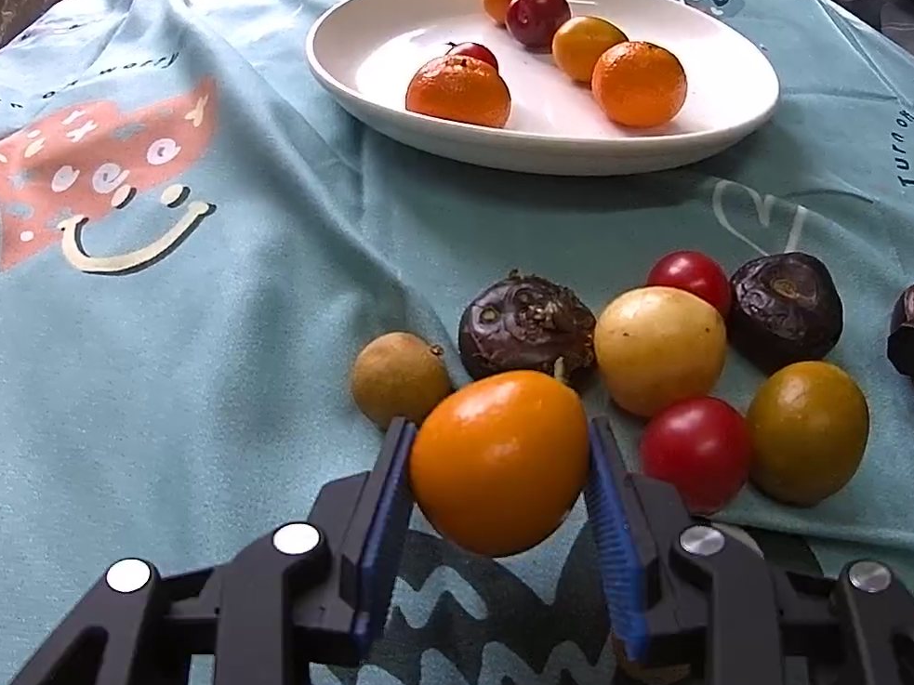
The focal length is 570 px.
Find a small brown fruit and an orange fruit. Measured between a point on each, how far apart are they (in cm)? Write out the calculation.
Small brown fruit: pixel (402, 378), depth ≈ 14.9 cm
Orange fruit: pixel (499, 462), depth ≈ 9.7 cm
Difference across the image ≈ 2.6 cm
Depth difference = 14.9 - 9.7 = 5.2 cm
Straight-line distance = √(difference across the image² + depth difference²) = √(2.6² + 5.2²) = 5.8 cm
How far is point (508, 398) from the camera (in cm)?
10.5
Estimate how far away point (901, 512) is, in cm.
13.8
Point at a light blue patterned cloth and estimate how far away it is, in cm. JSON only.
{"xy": [125, 302], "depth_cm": 17.7}
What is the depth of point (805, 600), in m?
0.07
